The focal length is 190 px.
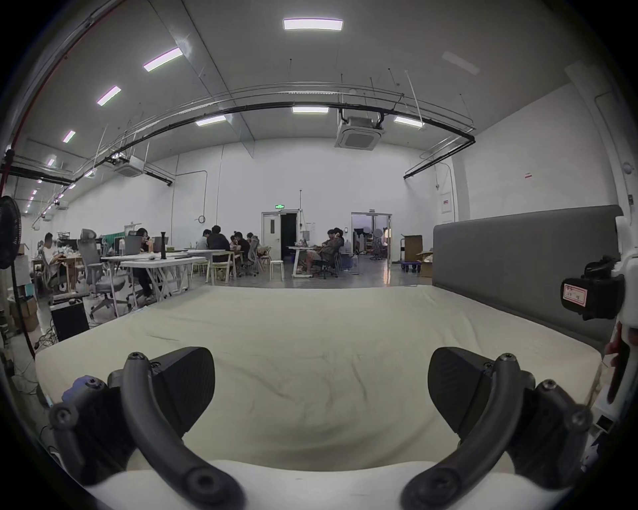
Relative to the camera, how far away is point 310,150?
701.9cm

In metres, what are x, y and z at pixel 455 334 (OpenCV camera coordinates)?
(0.525, 0.305, 0.567)

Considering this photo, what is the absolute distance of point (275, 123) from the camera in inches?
228.63

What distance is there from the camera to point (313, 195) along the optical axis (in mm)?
7154

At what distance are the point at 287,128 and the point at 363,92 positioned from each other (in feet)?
10.94

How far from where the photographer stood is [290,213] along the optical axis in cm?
714.2

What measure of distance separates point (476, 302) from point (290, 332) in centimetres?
106.4

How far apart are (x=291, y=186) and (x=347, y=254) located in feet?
11.43

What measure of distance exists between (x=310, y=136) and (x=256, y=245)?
17.215ft

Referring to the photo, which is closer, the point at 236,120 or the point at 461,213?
the point at 236,120

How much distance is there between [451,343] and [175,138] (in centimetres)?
946.7

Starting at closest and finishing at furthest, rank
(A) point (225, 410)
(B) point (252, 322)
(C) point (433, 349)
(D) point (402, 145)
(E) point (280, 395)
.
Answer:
(A) point (225, 410) → (E) point (280, 395) → (C) point (433, 349) → (B) point (252, 322) → (D) point (402, 145)

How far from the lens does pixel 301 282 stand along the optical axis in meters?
4.18

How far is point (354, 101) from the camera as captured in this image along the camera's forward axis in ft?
14.37

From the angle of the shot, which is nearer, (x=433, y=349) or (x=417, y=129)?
(x=433, y=349)

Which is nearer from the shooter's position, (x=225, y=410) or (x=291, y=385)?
(x=225, y=410)

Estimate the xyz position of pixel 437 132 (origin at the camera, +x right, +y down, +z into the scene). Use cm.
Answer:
(466.9, -485.1, 546.3)

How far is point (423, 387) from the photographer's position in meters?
0.34

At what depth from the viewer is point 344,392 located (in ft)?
1.20

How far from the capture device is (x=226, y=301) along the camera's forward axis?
103.2 centimetres

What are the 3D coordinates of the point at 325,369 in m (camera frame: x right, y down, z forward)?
(0.018, 0.313, 0.461)

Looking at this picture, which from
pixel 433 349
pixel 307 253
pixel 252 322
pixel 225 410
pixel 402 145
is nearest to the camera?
pixel 225 410

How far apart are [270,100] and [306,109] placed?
1.21 m
